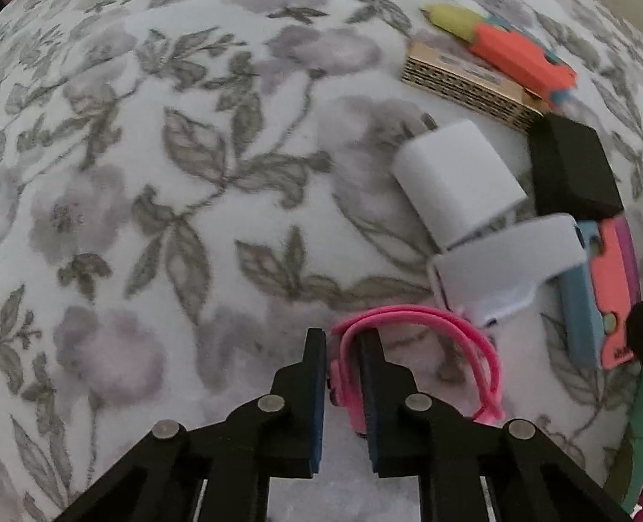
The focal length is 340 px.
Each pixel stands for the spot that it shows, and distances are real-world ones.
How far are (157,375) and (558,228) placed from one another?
162mm

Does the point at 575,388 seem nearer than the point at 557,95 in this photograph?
Yes

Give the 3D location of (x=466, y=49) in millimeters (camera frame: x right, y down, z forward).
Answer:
(89, -131, 167)

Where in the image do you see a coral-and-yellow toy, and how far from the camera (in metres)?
[504,44], 0.147 metres

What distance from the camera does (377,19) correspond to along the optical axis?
172 millimetres

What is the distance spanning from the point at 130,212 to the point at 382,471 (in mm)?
146

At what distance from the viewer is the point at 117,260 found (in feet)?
0.45

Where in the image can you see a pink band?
(416, 320)

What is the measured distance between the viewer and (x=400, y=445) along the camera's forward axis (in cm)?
6.8

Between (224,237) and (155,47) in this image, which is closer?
(224,237)

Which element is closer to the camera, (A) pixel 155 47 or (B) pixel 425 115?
(B) pixel 425 115

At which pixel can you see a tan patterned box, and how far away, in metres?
(466, 88), 0.144 metres

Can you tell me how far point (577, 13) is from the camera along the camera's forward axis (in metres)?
0.19

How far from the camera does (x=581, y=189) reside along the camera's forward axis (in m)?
0.11

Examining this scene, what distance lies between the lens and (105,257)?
136 millimetres

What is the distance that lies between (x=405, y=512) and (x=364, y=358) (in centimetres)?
7.9

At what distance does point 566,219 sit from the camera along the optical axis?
0.314 feet

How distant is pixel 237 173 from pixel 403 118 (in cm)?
8.4

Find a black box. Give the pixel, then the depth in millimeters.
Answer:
[571, 171], 117 millimeters

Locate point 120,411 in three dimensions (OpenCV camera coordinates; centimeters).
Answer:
(-8.9, 6.6, 11.9)

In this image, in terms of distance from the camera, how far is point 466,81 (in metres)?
0.14
